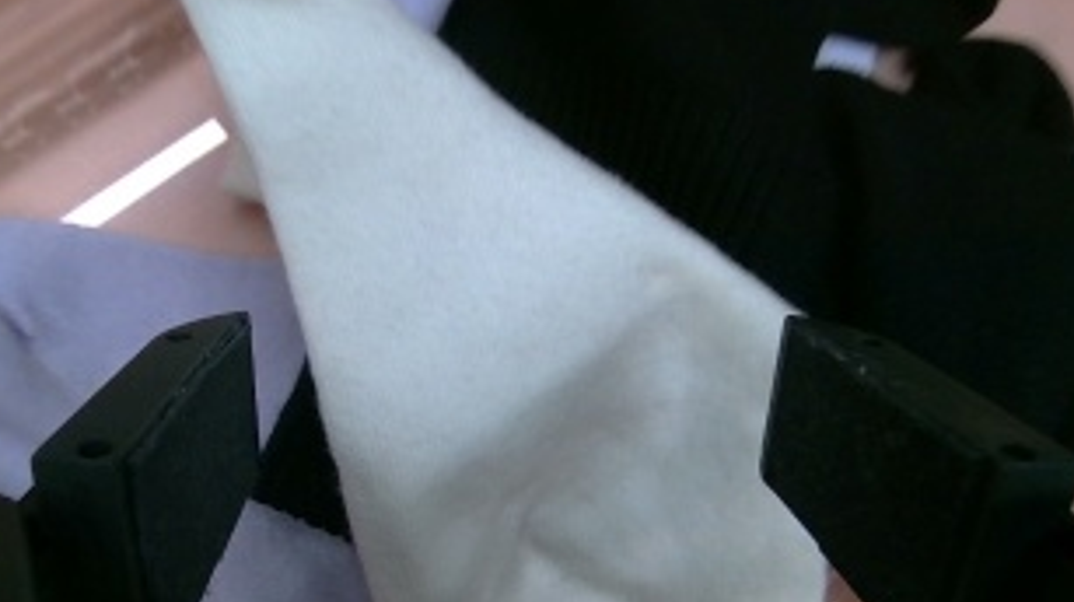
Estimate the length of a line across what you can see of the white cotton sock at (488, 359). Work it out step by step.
Actual span: about 6.9 cm
Opposite edges: (324, 410), (748, 280)
Apparent span = sqrt((748 - 324)^2 + (410 - 280)^2) = 443 px
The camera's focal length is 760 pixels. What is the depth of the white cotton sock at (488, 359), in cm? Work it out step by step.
Distance from the camera = focal length * actual span / apparent span = 760 * 6.9 / 443 = 11.8 cm
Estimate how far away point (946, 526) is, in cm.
7.1
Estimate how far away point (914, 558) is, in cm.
7.5
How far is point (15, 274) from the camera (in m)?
0.130
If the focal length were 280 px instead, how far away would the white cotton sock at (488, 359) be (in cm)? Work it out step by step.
Distance from the camera = focal length * actual span / apparent span = 280 * 6.9 / 443 = 4.4 cm
